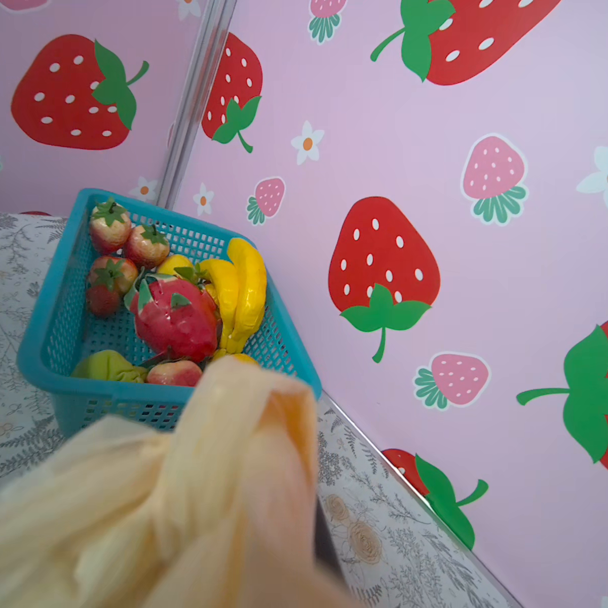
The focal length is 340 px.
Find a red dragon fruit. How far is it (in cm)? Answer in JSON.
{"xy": [174, 311], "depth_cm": 37.9}
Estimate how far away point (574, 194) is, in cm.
36.5
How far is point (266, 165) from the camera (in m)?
0.612
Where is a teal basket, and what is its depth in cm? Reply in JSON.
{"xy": [56, 340], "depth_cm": 29.2}
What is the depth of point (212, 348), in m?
0.412
